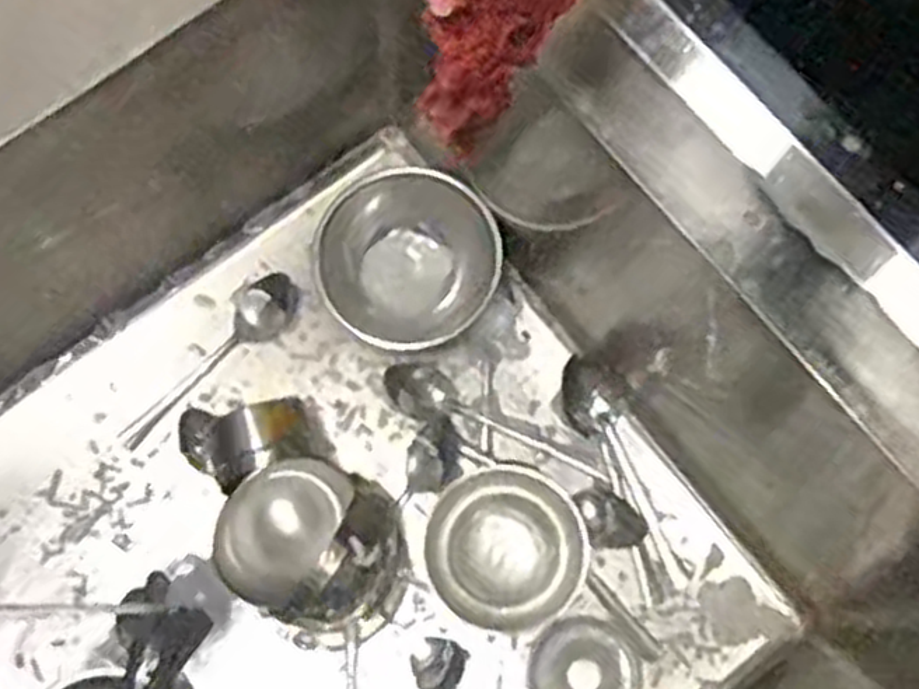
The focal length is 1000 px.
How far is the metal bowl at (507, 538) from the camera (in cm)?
70.4
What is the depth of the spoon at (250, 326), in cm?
75.6
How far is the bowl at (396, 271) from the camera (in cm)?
74.8
